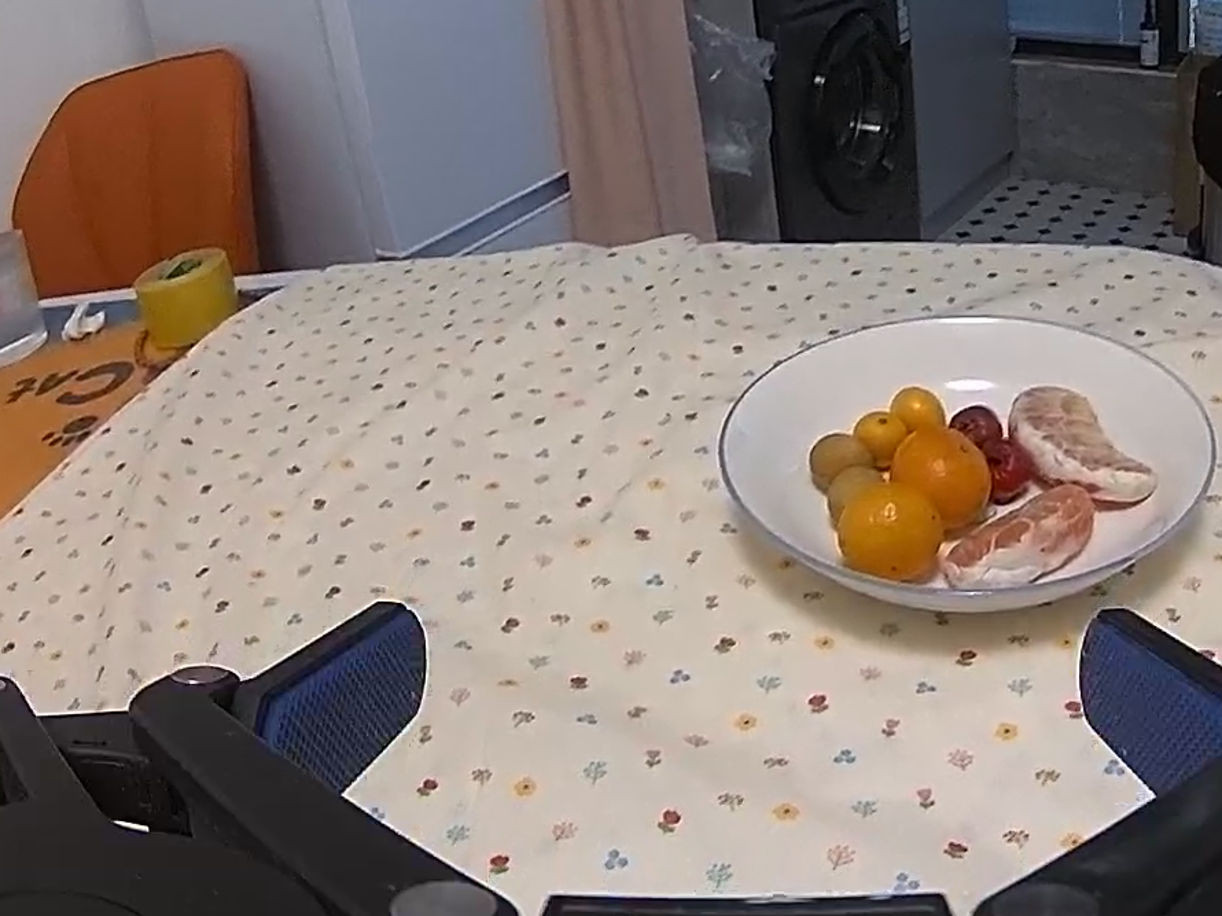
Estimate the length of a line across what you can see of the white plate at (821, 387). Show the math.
Physical size: about 19.9 cm
Edge pixels: (721, 464), (1213, 464)
Size in pixels = 1213 - 721 = 492 px
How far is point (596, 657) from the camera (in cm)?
37.3
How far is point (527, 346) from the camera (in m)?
0.611
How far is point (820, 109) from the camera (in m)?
1.958
